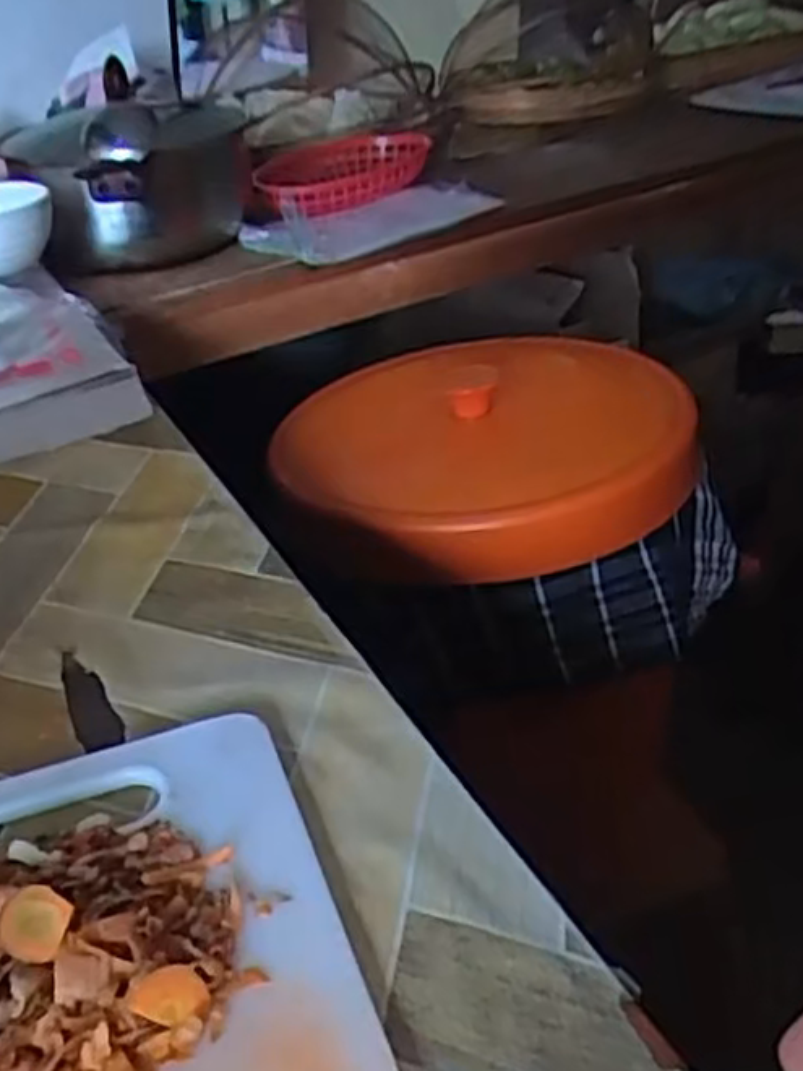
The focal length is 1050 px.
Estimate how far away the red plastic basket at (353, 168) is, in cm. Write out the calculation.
Opposite edges: (252, 185), (430, 152)
Actual span ~ 18.6 cm
Span in the image = sqrt((430 - 252)**2 + (185 - 152)**2) = 181 px
Depth = focal length * actual span / span in the image = 1050 * 18.6 / 181 = 107.9 cm
